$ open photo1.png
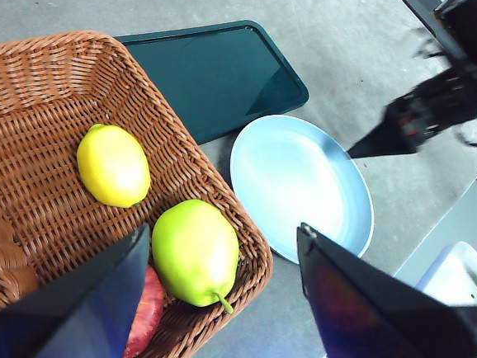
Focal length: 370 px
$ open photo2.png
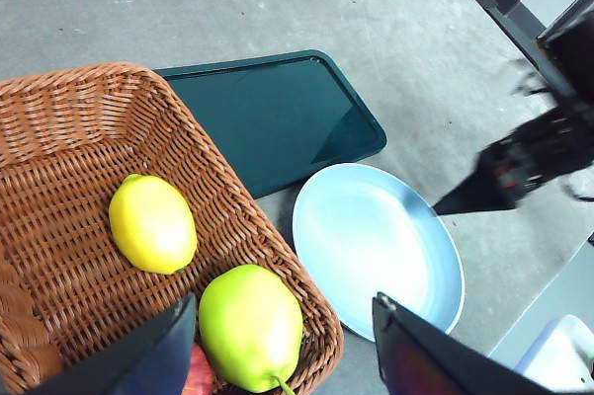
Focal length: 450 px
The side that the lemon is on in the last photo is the left.
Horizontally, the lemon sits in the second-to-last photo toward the left.
